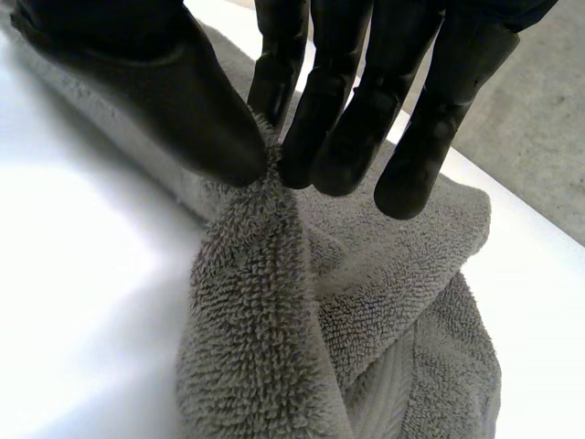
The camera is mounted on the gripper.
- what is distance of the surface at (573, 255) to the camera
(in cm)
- approx. 51.5 cm
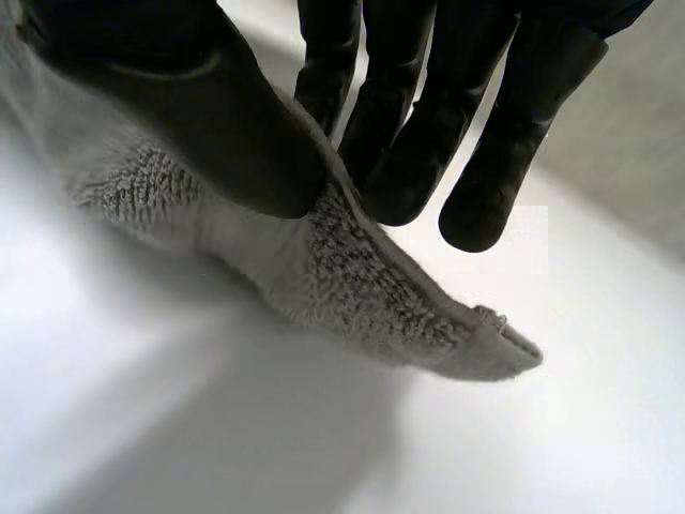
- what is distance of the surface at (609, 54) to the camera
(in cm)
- approx. 56.1 cm
